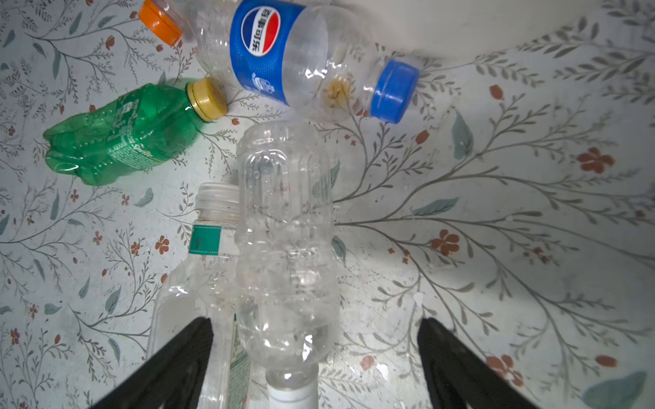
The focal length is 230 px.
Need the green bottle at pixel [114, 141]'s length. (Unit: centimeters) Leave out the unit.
15.9
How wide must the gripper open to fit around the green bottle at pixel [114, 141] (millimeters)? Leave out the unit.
65
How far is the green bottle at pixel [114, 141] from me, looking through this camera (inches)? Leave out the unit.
7.2
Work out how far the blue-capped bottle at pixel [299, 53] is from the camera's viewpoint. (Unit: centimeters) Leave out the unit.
12.8
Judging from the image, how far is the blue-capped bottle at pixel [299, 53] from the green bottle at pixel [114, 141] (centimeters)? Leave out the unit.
16.5
